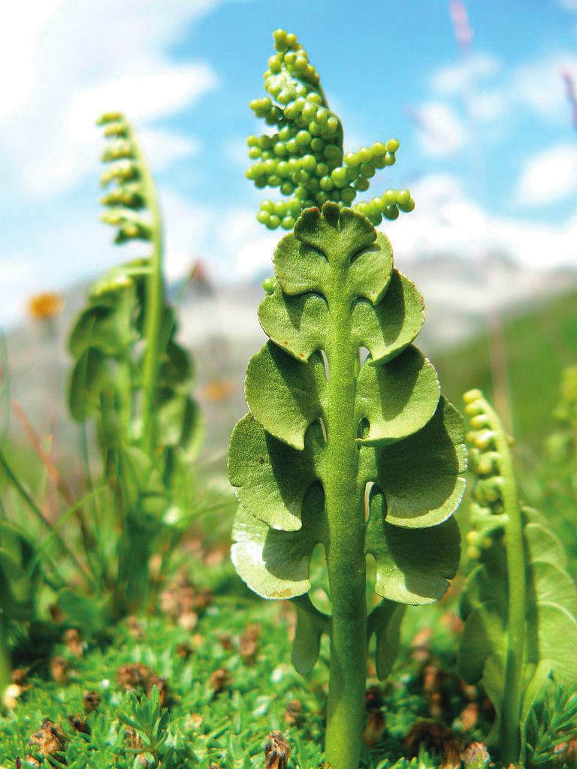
In this photo, does point (x=473, y=615) lie less than 0.2m from the point the shot was taken from?
Answer: Yep.
Tell me the distance between the camera and point (x=185, y=399). Report lengths in metres.
Answer: 0.152m.
What's the 3D distance the green stem near (x=513, y=601) to point (x=185, y=399) (metres)?
Answer: 0.064m.
Of the thick plant stalk near (x=344, y=541) and the fern plant near (x=134, y=378), which lies nearer to the camera?
Answer: The thick plant stalk.
